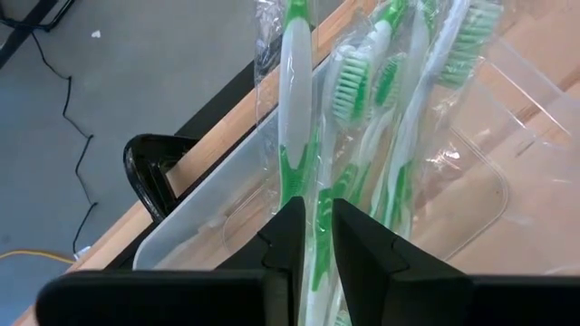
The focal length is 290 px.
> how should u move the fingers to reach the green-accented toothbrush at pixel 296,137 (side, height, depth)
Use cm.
Left: 0.8 cm; up: 2.4 cm; forward: 2.6 cm.
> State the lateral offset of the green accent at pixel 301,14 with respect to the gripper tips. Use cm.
Left: 0.7 cm.
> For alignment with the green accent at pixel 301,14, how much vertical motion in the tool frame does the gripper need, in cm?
Up: 7.1 cm.
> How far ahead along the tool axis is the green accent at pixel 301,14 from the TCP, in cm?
2.0 cm.
